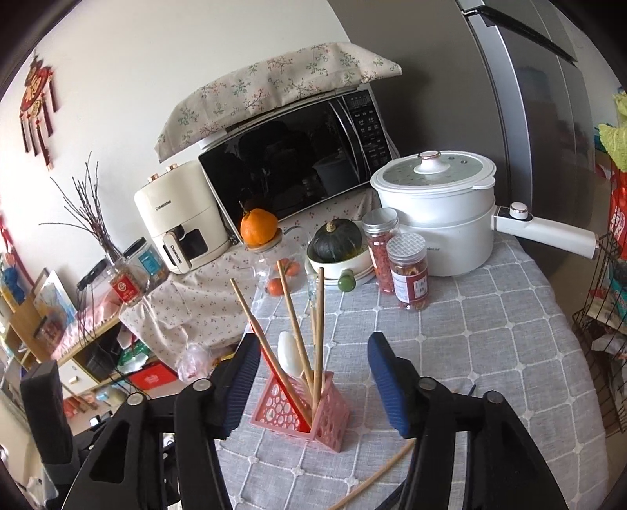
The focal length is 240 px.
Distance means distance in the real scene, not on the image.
Question: How far is the spot at pixel column 438, row 133 away from the spot at pixel column 393, row 84?
Answer: 234 mm

Question: How far is the spot at pixel column 403, row 296 away from the spot at pixel column 401, row 440?
Answer: 212 mm

Question: How far is the spot at pixel column 176, row 245 away from the spot at pixel column 485, row 225?
Answer: 661 mm

Question: Guess how far the spot at pixel column 176, row 245 is from the lens.
Answer: 533 mm

Question: How far is the spot at pixel column 485, row 225 from where the picture was taken?
Answer: 314 mm

Question: Check: the spot at pixel column 438, row 133 nearer than 830 mm to camera? Reply YES or NO.
Answer: YES

Question: Of the spot at pixel column 401, row 440 and the spot at pixel column 403, row 296, which is a longer way from the camera?
Answer: the spot at pixel column 403, row 296

